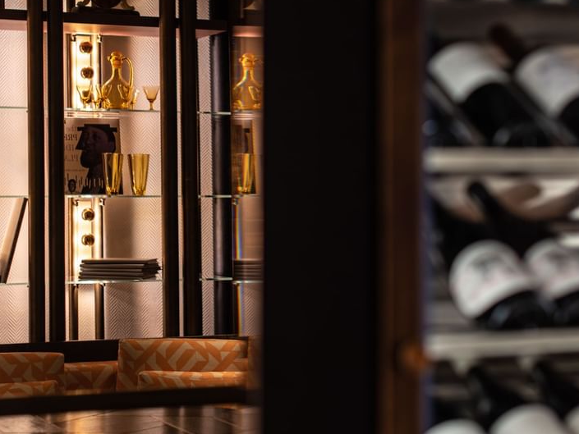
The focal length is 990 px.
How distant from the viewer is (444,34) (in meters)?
1.09

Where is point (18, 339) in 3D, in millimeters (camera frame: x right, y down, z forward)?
(-1384, 624, 5087)

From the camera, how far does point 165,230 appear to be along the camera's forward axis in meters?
4.92

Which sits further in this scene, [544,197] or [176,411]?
[176,411]

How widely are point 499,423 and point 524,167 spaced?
29cm

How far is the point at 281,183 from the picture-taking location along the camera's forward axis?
1.02m

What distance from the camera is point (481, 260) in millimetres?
1076

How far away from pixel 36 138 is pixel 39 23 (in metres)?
0.55

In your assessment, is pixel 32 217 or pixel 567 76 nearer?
pixel 567 76

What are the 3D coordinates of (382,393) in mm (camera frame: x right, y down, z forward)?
(96, 182, 1019)

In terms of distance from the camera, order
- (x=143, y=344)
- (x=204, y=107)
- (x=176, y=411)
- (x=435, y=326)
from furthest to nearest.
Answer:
(x=204, y=107) → (x=143, y=344) → (x=176, y=411) → (x=435, y=326)

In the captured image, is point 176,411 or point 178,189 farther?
point 178,189

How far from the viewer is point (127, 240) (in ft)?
17.3

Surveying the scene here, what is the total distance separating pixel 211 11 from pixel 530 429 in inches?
176

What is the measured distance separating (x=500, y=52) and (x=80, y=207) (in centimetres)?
417

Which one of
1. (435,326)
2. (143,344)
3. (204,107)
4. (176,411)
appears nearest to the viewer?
(435,326)

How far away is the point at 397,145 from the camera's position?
1.00 metres

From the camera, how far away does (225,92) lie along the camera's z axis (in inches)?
207

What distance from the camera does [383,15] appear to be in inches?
39.7

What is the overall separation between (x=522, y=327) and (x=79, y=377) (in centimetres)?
363

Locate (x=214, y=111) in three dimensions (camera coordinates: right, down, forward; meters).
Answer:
(-0.40, -0.57, 5.25)

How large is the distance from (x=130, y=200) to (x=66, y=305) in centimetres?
66

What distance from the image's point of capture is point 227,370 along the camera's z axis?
14.3ft
